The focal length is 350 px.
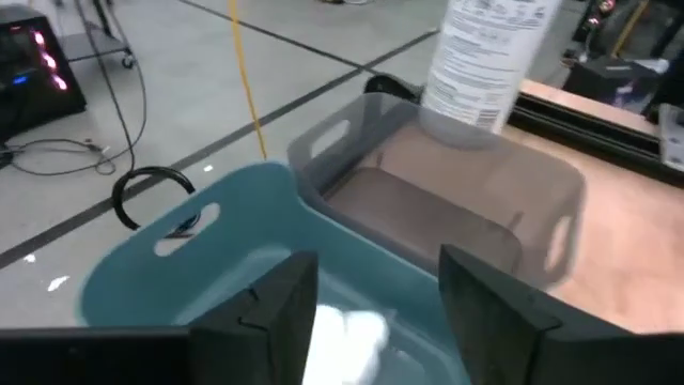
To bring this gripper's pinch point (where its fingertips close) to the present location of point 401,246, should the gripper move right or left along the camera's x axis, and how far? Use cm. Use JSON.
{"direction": "right", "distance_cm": 2.7}

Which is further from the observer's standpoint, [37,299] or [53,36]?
[53,36]

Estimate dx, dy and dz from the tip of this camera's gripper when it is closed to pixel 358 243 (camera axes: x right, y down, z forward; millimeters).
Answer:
(-1, 13, 125)

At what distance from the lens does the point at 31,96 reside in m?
1.695

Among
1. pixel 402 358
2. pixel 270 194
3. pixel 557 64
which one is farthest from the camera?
pixel 557 64

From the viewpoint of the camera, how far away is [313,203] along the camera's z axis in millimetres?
248

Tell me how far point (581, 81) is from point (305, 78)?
1993 millimetres

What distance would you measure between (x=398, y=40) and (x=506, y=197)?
3050mm

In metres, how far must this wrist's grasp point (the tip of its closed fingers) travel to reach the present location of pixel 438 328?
0.145

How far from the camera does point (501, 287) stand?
0.075 m

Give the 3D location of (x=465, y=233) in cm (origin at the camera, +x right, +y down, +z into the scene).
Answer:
(10.8, 3.4, 31.1)

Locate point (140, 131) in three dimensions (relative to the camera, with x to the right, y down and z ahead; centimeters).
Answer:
(-106.2, -33.9, 178.8)

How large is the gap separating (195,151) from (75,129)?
650 millimetres

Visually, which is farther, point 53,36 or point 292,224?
point 53,36

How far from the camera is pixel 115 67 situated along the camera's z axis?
227.2 centimetres

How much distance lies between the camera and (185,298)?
0.226 m

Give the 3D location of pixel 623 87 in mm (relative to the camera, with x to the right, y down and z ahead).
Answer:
(1937, -757, 2380)

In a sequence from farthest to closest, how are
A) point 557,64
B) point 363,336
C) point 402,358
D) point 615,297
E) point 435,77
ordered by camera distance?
point 557,64 > point 435,77 > point 615,297 > point 402,358 > point 363,336

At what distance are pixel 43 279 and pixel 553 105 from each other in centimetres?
151.7

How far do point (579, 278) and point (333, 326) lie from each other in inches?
8.92

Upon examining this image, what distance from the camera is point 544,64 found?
287.9 centimetres

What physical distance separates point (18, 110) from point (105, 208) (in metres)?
0.824

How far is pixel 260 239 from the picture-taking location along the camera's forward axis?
0.264 meters

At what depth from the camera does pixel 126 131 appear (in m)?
1.774

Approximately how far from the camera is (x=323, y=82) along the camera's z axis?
2.345 m

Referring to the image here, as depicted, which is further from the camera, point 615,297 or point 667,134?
point 667,134

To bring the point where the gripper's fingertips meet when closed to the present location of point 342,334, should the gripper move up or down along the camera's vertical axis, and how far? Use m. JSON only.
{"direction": "down", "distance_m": 0.053}
